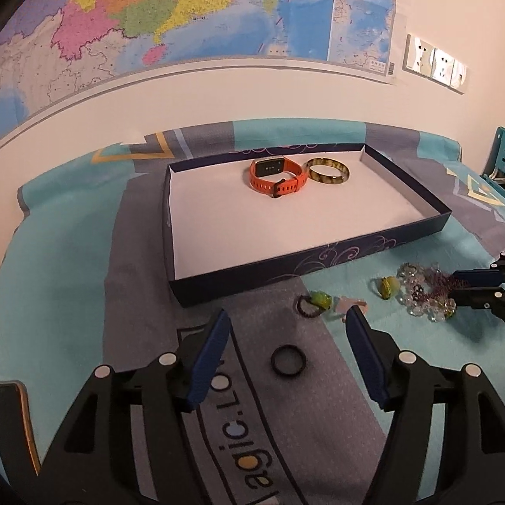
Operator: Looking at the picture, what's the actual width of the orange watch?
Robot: 2.7 in
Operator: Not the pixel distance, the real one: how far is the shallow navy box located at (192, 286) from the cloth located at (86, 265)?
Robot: 5.4 in
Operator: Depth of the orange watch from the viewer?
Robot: 11.2 in
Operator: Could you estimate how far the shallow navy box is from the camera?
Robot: 5.9 in
